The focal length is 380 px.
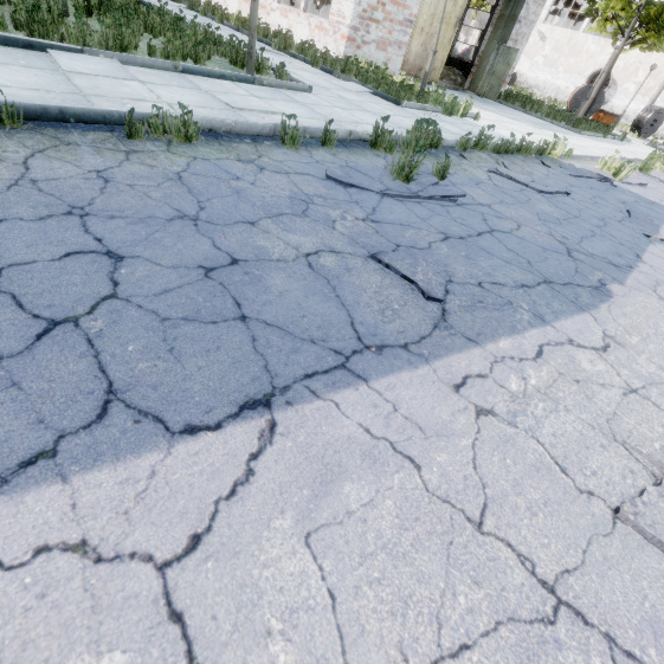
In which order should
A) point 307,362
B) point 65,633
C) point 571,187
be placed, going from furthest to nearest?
1. point 571,187
2. point 307,362
3. point 65,633

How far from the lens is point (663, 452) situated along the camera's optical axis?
2257 mm

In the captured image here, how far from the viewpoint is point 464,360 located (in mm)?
2481

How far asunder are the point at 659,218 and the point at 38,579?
10.4 meters

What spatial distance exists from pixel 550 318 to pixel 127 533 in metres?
3.33

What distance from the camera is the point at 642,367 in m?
3.01

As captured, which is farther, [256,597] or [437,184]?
[437,184]

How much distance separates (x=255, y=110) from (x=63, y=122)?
3.05m

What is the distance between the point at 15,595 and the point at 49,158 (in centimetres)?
337

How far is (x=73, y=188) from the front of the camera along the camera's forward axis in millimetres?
2872

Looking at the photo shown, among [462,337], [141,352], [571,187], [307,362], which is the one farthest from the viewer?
[571,187]

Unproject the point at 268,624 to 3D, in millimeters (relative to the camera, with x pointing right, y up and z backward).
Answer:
(-201, -919, -1146)

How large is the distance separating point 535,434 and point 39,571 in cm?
227

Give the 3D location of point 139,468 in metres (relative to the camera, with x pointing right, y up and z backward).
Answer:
(-0.74, -0.52, -1.41)

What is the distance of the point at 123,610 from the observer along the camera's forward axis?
108 centimetres

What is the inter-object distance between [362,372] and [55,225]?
87.0 inches

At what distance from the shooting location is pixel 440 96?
11.1m

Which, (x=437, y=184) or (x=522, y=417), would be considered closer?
(x=522, y=417)

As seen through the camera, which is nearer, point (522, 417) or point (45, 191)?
point (522, 417)

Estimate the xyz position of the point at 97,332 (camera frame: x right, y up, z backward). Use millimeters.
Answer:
(-1174, -4, -1867)

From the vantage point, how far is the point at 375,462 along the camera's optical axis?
1.71 m

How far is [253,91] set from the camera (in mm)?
7248

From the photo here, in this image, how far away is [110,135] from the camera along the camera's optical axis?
12.6ft
